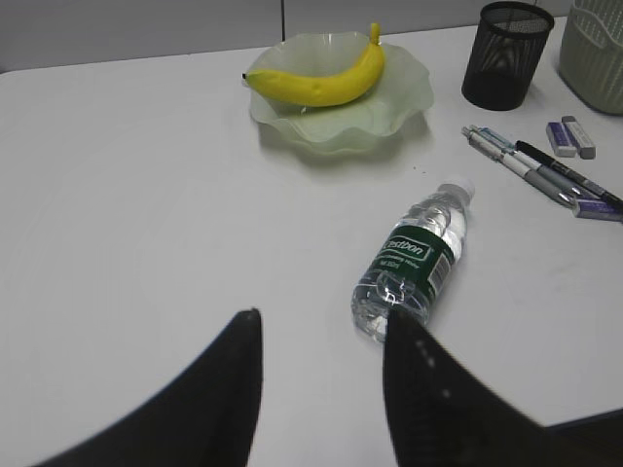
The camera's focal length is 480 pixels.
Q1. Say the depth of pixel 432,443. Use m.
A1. Roughly 0.078 m

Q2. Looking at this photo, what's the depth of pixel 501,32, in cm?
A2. Roughly 53.8 cm

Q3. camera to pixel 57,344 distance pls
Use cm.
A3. Roughly 38.1 cm

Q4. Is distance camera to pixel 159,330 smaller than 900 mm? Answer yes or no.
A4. Yes

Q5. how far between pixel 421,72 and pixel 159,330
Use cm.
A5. Roughly 40.0 cm

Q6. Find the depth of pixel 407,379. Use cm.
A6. Roughly 9.4 cm

